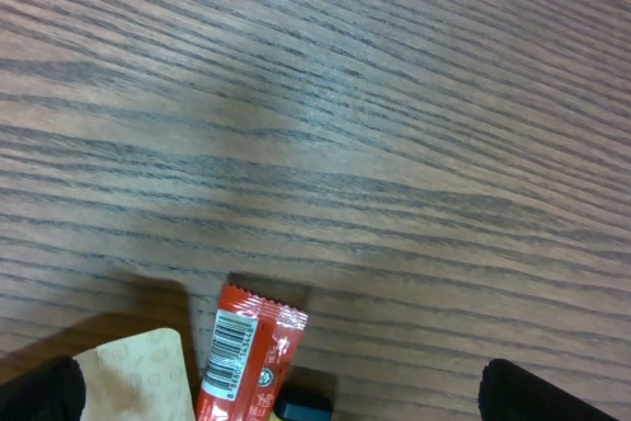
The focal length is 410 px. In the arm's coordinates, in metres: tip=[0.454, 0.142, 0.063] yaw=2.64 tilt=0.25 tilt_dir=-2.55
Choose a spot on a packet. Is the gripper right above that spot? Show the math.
Packet: pixel (258, 324)
Going straight down, the gripper lands at: (265, 283)
Gap right in the picture ≈ -0.003 m
Gap up in the picture ≈ -0.013 m
Picture right, in the arm's axes = (cos(yaw), sin(yaw)) = (cos(2.64), sin(2.64)) = (-0.877, 0.481)
Picture up, in the arm's axes = (-sin(yaw), cos(yaw)) = (-0.481, -0.877)
Move = gap right × picture right + gap up × picture up = -0.003 × (-0.877, 0.481) + (-0.013) × (-0.481, -0.877) = (0.009, 0.010) m
Target = tip + move = (0.454, 0.142) + (0.009, 0.010) = (0.463, 0.152) m
Length of the move = √(0.009² + 0.010²) = 0.013 m
Lined up (within 0.02 m)? 0.013 < 0.02, so yes
